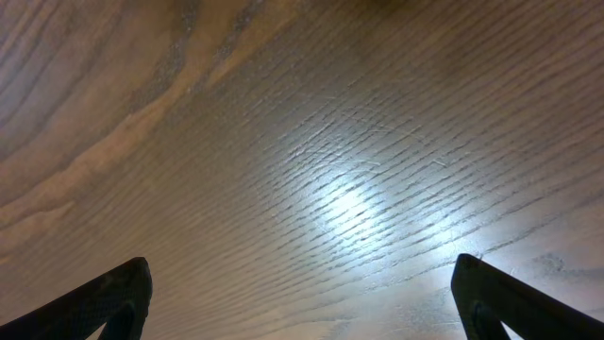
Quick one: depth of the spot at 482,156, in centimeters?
It's 15.0 cm away.
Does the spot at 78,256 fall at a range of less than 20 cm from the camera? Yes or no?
no
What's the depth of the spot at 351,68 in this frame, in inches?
Depth: 5.7 in.
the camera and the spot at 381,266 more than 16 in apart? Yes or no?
no
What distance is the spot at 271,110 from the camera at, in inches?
Approximately 6.3 in.
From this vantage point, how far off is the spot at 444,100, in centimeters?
Maybe 14.2 cm.
